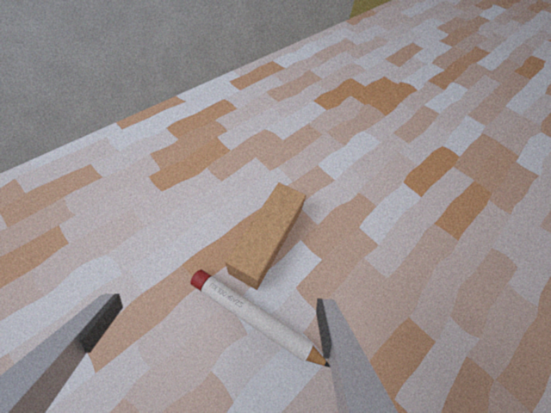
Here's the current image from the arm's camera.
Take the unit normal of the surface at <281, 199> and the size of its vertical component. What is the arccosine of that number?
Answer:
0 deg
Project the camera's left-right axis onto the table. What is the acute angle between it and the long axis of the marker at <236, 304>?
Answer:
31 deg
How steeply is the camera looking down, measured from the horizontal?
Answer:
59 deg
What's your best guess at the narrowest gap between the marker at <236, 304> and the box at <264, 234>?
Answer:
8 mm
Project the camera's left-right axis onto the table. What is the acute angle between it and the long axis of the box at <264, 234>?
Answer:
62 deg
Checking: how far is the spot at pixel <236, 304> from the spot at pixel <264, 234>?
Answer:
49 mm
